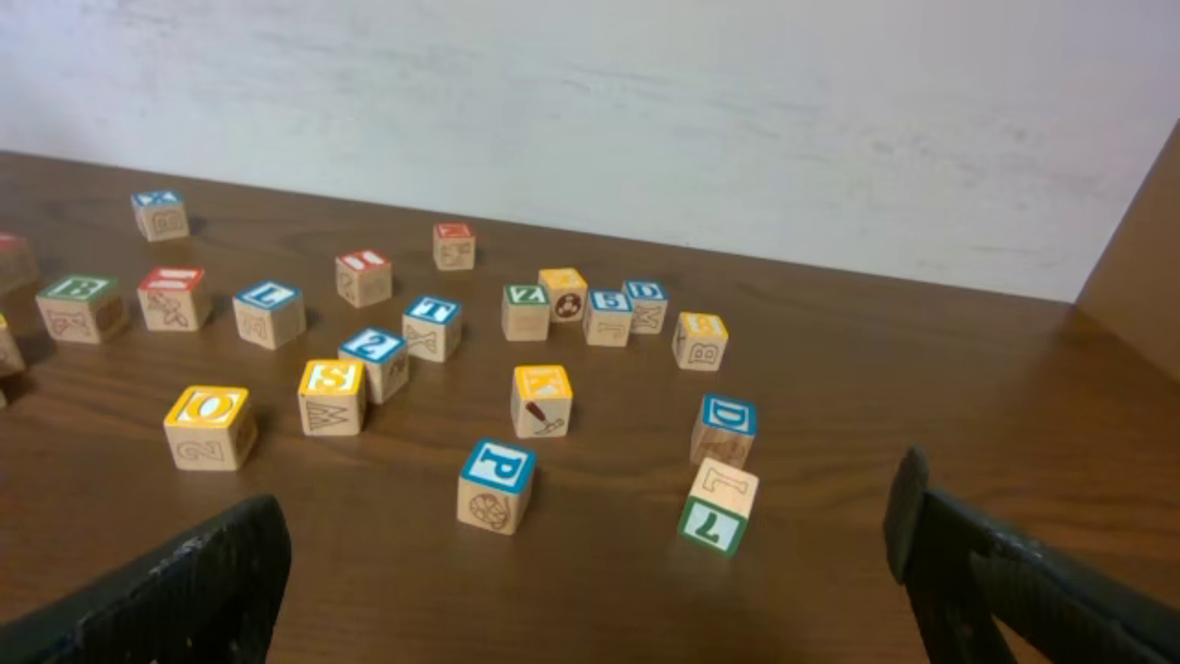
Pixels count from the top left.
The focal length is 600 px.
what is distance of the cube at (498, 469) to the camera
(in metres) 0.283 metres.
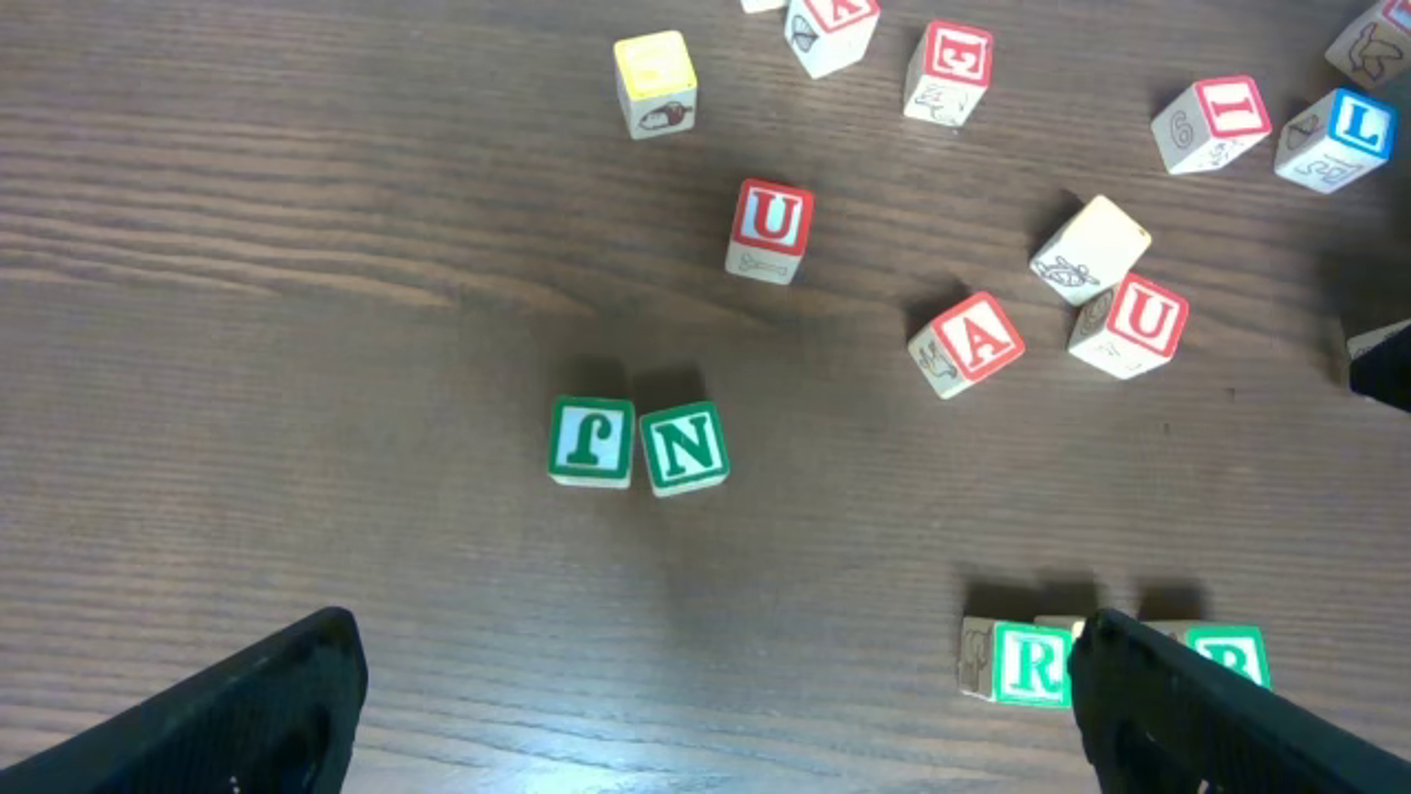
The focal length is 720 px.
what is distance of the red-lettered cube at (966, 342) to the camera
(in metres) 0.286 metres.
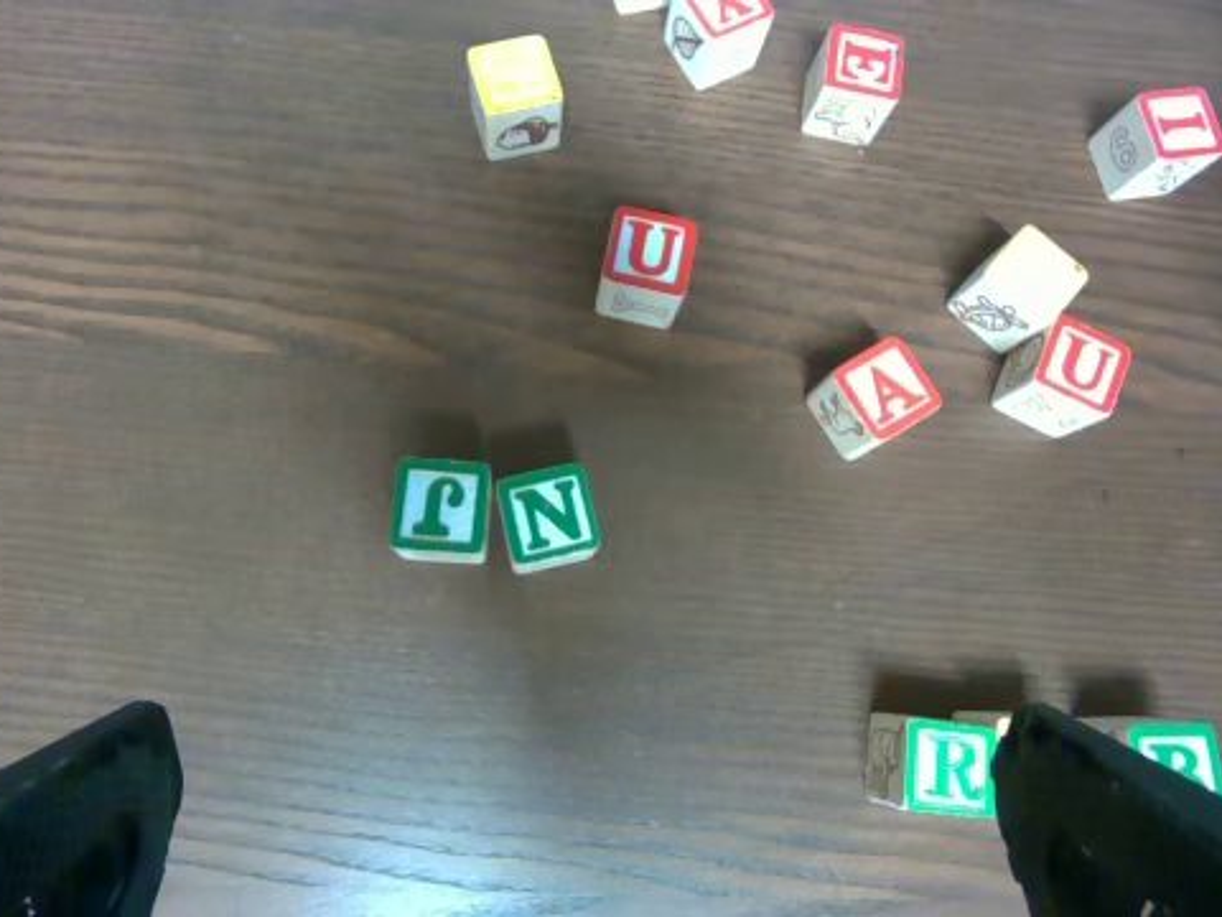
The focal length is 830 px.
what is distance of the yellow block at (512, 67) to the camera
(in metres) 0.306 metres.
